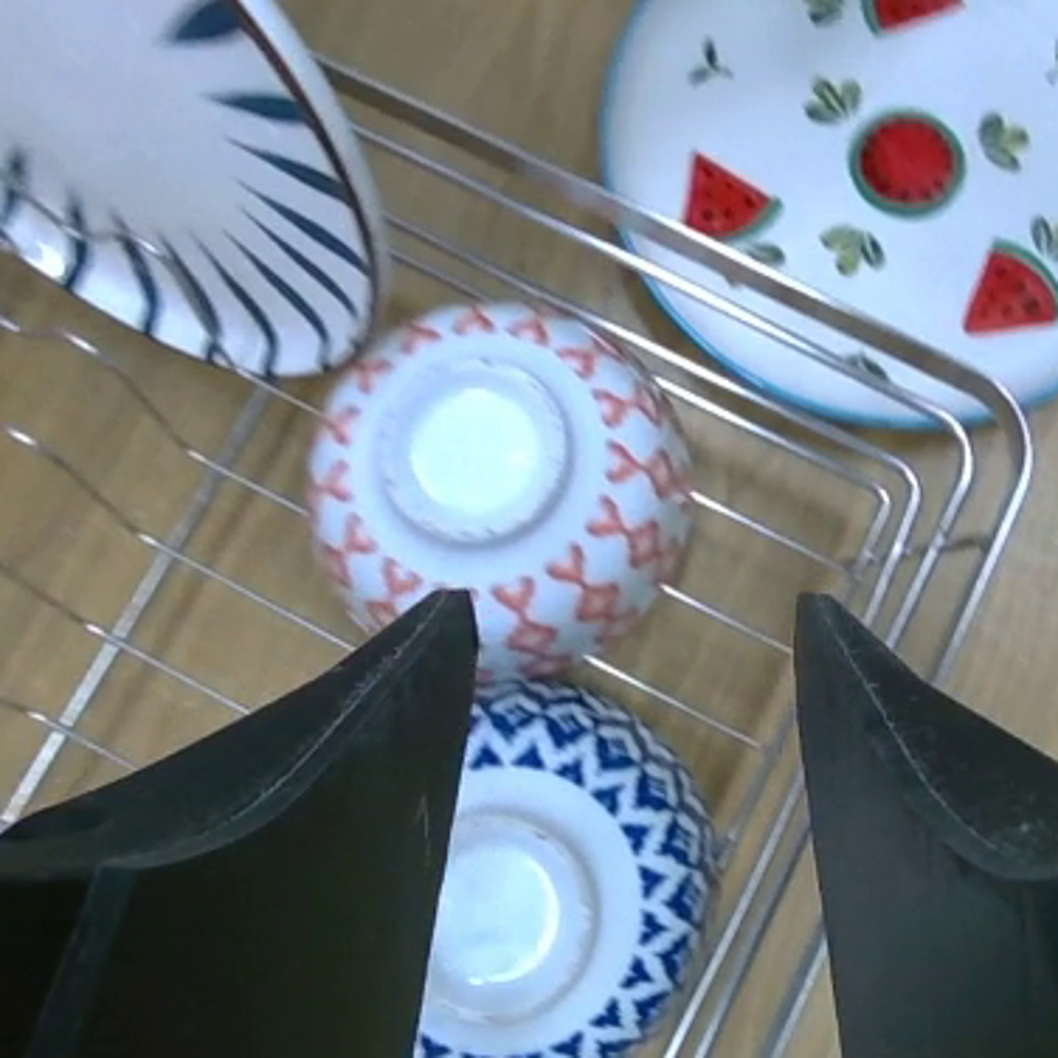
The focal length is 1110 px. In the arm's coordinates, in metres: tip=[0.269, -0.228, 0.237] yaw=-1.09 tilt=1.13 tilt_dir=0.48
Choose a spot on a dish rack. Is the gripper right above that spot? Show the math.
Dish rack: pixel (68, 578)
Going straight down, the gripper lands at: (663, 709)
Offset right in the picture ≈ -0.197 m
Offset up in the picture ≈ 0.043 m
Picture right, in the arm's axes = (cos(yaw), sin(yaw)) = (cos(-1.09), sin(-1.09)) = (0.462, -0.887)
Picture up, in the arm's axes = (-sin(yaw), cos(yaw)) = (0.887, 0.462)
Move = offset right × picture right + offset up × picture up = -0.197 × (0.462, -0.887) + 0.043 × (0.887, 0.462) = (-0.053, 0.195) m
New position = tip + move = (0.269, -0.228) + (-0.053, 0.195) = (0.216, -0.033) m
Length of the move = √((-0.053)² + 0.195²) = 0.202 m
Lined up (within 0.02 m)? 0.202 ≥ 0.02, so no
